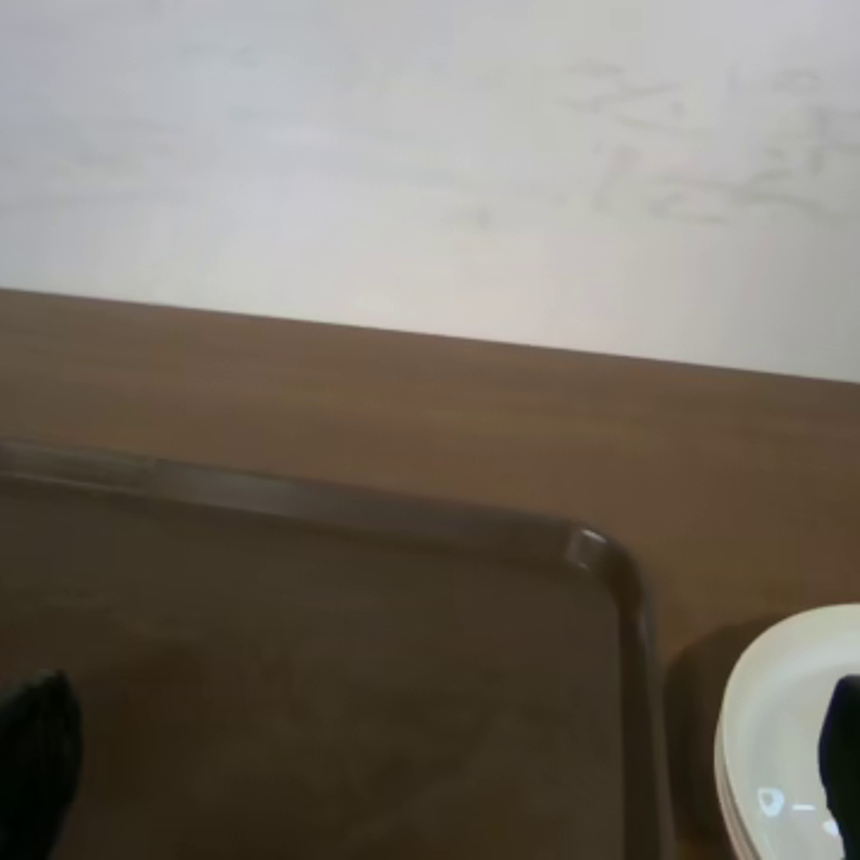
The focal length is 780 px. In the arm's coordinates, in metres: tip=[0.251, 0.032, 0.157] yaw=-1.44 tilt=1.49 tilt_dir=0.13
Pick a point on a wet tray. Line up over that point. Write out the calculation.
Wet tray: pixel (354, 658)
Spot straight below the gripper: below the image
Error right in the image ≈ -0.032 m
Error up in the image ≈ 0.171 m
Image right, in the arm's axes = (cos(yaw), sin(yaw)) = (cos(-1.44), sin(-1.44)) = (0.130, -0.991)
Image up, in the arm's axes = (-sin(yaw), cos(yaw)) = (0.991, 0.130)
Move = error right * image right + error up * image up = -0.032 * (0.130, -0.991) + 0.171 * (0.991, 0.130) = (0.165, 0.054) m
Target = tip + move = (0.251, 0.032) + (0.165, 0.054) = (0.416, 0.086) m
Distance to move = sqrt(0.165^2 + 0.054^2) = 0.174 m
Lined up already (within 0.02 m)? 0.174 >= 0.02, so no
